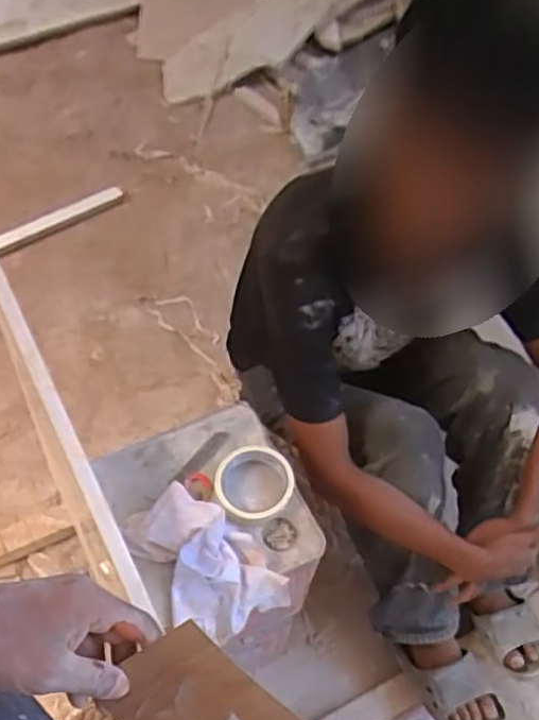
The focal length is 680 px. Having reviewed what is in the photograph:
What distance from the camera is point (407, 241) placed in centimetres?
82.1

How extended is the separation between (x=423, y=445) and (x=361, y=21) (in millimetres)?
1331

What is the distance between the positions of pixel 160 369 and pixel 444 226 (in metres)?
0.850

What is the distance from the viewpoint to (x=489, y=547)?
0.951 m

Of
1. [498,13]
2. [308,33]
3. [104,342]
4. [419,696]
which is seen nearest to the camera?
[498,13]

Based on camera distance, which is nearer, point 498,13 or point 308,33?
point 498,13

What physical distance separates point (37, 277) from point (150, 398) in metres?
0.431

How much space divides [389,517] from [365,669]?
0.387 meters

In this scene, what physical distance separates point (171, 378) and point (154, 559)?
29.74 inches

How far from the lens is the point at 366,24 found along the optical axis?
1928 mm

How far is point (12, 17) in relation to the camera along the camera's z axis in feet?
6.496

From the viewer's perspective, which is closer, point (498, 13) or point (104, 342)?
point (498, 13)

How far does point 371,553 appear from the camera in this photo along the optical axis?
1.021 m

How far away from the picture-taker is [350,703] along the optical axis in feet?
3.578

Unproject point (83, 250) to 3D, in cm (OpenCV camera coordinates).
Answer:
(-44.4, -23.3, 169.9)

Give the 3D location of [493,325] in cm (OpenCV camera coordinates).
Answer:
(33.4, -3.5, 107.6)

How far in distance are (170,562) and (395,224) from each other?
45.7 centimetres

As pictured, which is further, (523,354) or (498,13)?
(523,354)

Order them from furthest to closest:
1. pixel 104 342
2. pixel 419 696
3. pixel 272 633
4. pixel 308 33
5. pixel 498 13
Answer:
pixel 308 33, pixel 104 342, pixel 419 696, pixel 272 633, pixel 498 13

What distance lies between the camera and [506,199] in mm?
729

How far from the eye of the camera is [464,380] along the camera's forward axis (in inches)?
41.66

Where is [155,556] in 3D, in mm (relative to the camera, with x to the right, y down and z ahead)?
(-133, 229, 746)

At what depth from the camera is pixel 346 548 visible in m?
1.301
